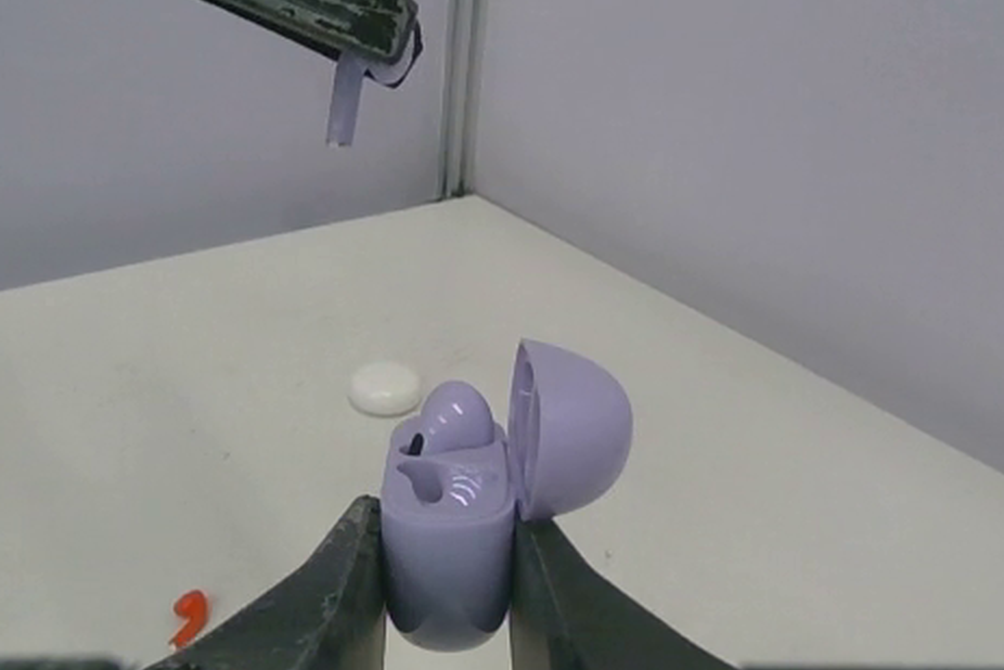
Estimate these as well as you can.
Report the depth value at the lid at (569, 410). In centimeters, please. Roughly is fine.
~12cm
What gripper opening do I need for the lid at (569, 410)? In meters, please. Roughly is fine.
~0.02m
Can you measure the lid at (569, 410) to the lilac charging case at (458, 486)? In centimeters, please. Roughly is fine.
~2cm
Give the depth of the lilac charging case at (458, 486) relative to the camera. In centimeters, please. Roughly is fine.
~13cm
